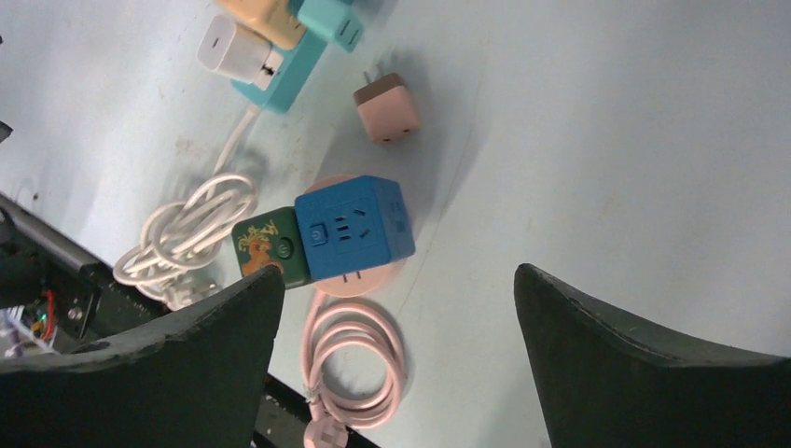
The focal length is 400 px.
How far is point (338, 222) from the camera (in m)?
0.263
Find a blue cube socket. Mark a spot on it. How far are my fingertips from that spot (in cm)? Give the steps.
Where the fingertips would meet: pixel (396, 272), depth ≈ 14.9 cm
Blue cube socket: pixel (353, 218), depth ≈ 25.9 cm
Forward = object depth - fingertip depth = 25.9 - 14.9 = 11.0 cm
Right of the fingertips ≈ -2.9 cm
Down from the fingertips ≈ -2.1 cm
Distance = √(forward² + right² + down²) = √(11.0² + (-2.9)² + (-2.1)²) = 11.6 cm
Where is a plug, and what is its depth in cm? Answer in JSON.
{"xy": [234, 51], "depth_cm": 31.3}
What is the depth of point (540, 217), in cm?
30.5
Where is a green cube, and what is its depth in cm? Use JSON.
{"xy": [268, 242], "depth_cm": 28.2}
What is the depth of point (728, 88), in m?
0.264
